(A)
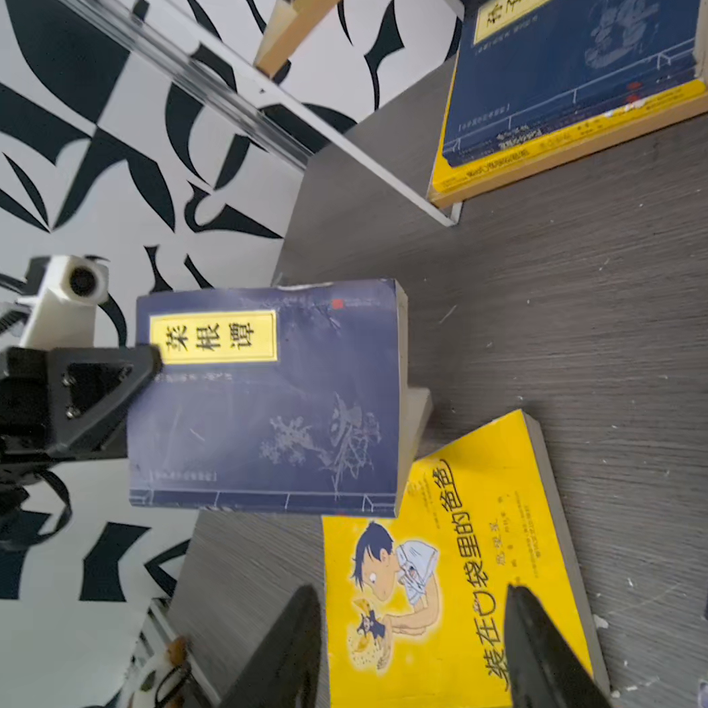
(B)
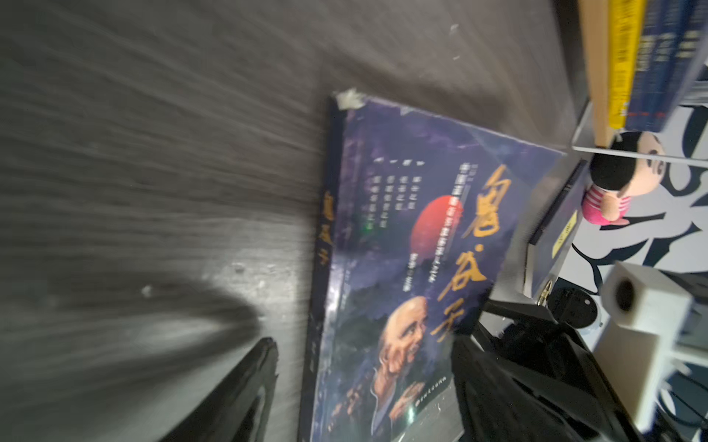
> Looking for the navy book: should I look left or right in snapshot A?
right
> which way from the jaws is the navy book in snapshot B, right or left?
right
